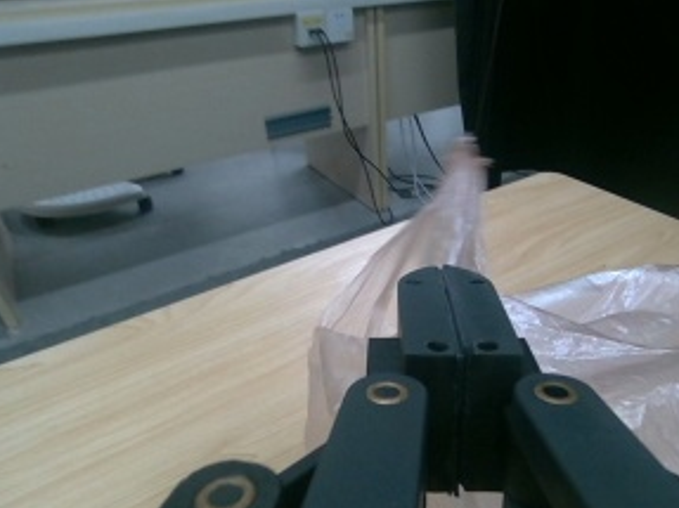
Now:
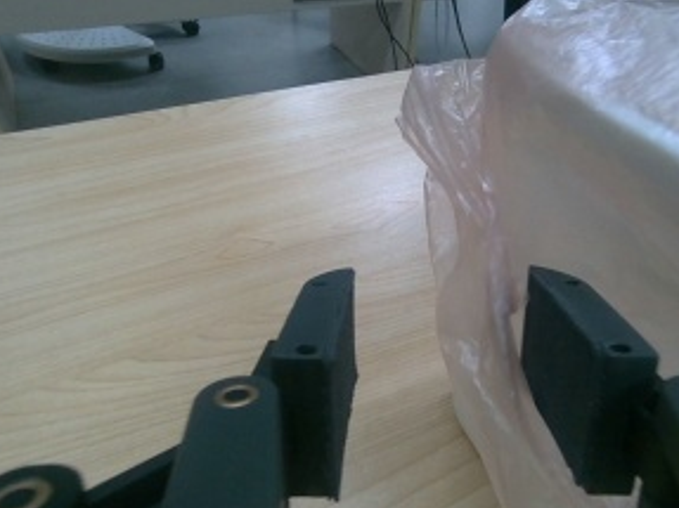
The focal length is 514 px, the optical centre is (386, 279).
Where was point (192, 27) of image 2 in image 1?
[178, 171]
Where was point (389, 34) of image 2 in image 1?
[359, 154]
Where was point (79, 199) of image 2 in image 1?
[71, 432]
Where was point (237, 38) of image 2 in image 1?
[220, 172]
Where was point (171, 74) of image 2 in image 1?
[160, 214]
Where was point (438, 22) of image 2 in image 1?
[405, 135]
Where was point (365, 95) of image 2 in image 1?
[334, 268]
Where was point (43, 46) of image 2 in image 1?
[39, 206]
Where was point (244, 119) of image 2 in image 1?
[223, 313]
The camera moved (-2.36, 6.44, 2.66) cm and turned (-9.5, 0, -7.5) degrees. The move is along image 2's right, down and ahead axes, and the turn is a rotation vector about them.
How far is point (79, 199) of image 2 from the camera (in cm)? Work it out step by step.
Same point in image 1: (71, 432)
Lens distortion: small
Without the rotation = (71, 432) rotated by (9.5, 0, 7.5) degrees = (68, 302)
Parallax in y = 302 − 199 = 103 px
Pixels from centre = 302 − 279 = 23 px
Depth = (focal length × move down − pixels from centre × move ahead) / parallax = (514 × 6.44 − 23 × 2.66) / 103 = (3310.16 − 61.18) / 103 = 3248.98 / 103 = 31.5 cm
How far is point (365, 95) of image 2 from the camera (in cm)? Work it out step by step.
Same point in image 1: (334, 268)
Lens distortion: small
Without the rotation = (334, 268) rotated by (9.5, 0, 7.5) degrees = (341, 175)
Parallax in y = 175 − 95 = 80 px
Pixels from centre = 175 − 279 = -104 px
Depth = (focal length × move down − pixels from centre × move ahead) / parallax = (514 × 6.44 − (-104) × 2.66) / 80 = (3310.16 − (-276.64)) / 80 = 3586.8 / 80 = 44.8 cm
